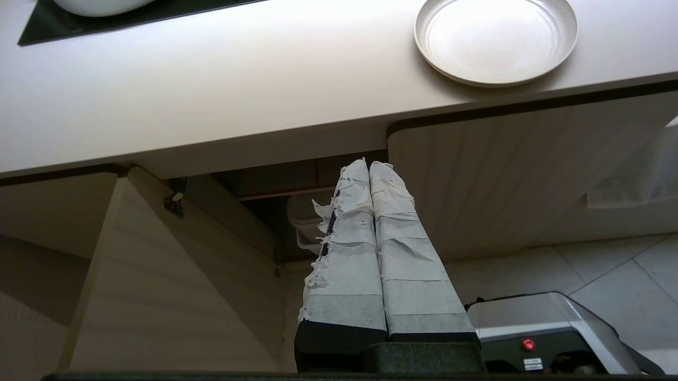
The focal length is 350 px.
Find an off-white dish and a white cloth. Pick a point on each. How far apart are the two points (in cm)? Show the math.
Off-white dish: pixel (493, 43), depth ~ 46.5 cm
White cloth: pixel (641, 183), depth ~ 78.8 cm
Offset across the image ~ 52.5 cm
Depth offset = 78.8 - 46.5 = 32.3 cm
Straight-line distance = sqrt(offset across the image**2 + depth offset**2) = sqrt(52.5**2 + 32.3**2) = 61.6 cm
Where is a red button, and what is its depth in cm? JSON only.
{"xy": [528, 343], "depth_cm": 90.0}
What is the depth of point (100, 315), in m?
0.454
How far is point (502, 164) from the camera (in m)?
0.591
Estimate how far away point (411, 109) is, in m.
0.440
